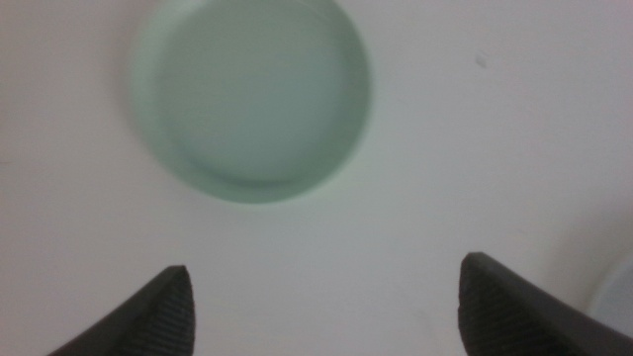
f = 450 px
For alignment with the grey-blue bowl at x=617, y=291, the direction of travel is right.
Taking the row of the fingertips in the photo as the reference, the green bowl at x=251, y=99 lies above it.
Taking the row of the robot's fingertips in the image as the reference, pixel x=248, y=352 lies below it.
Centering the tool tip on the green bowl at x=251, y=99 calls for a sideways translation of 0.056 m left.
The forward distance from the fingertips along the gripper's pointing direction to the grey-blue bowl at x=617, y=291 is 0.181 m.
